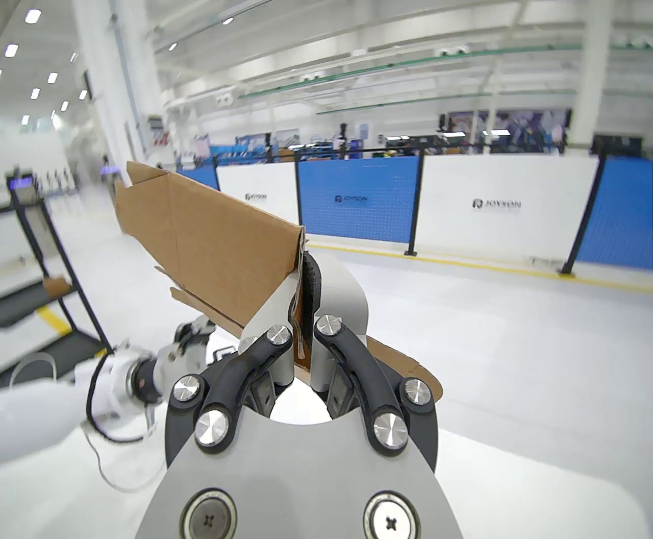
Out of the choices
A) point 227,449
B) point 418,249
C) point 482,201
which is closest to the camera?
point 227,449

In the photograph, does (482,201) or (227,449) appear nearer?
(227,449)

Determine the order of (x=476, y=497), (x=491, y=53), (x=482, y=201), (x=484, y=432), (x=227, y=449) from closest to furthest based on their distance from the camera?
(x=227, y=449) → (x=476, y=497) → (x=484, y=432) → (x=482, y=201) → (x=491, y=53)

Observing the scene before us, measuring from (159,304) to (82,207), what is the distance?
3477mm

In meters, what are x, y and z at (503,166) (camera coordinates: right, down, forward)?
(1.729, -0.870, 1.998)

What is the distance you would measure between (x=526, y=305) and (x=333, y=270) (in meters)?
2.377

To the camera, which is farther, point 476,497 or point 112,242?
point 112,242

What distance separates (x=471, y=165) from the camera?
2.100 metres

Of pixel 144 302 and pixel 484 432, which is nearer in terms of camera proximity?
pixel 484 432

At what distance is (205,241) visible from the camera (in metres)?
0.151

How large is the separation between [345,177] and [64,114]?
470.8 cm

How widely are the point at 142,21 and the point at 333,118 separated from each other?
10.246 feet

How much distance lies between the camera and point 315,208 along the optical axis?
9.562 ft

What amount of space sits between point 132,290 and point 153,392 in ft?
8.691

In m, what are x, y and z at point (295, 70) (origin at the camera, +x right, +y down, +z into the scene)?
(-0.213, -3.536, 4.280)

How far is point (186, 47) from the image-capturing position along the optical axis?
414.6cm

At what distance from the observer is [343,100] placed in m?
4.271

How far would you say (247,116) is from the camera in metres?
4.802

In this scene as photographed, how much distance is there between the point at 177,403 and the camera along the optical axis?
2.72 inches

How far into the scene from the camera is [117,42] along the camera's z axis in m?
3.077

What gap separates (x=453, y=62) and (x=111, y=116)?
504.6 centimetres

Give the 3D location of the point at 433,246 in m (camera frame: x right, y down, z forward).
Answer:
(1.337, -0.201, 2.547)

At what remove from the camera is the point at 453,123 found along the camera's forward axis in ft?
12.137
